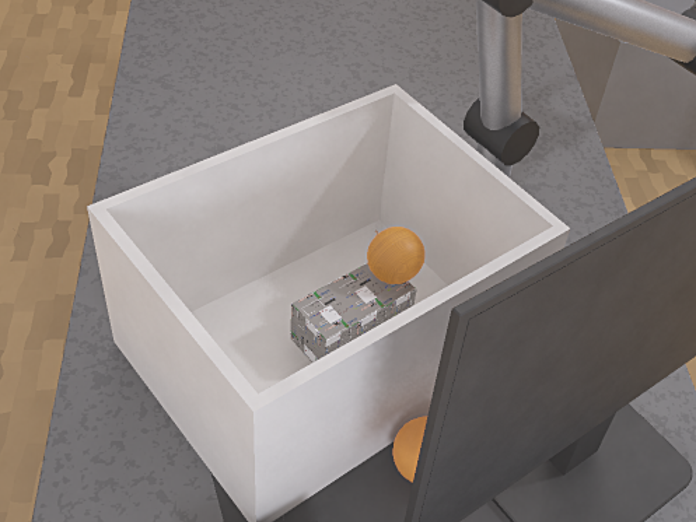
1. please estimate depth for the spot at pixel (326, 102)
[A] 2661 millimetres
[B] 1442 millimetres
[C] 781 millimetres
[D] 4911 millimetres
B
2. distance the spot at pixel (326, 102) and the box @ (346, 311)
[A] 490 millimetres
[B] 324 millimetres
A
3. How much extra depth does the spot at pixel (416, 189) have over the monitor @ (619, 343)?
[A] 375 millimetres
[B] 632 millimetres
A
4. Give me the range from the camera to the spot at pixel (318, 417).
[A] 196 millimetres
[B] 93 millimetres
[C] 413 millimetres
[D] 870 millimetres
D
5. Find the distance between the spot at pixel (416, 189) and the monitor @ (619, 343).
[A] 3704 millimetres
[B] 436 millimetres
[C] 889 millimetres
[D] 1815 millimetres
B
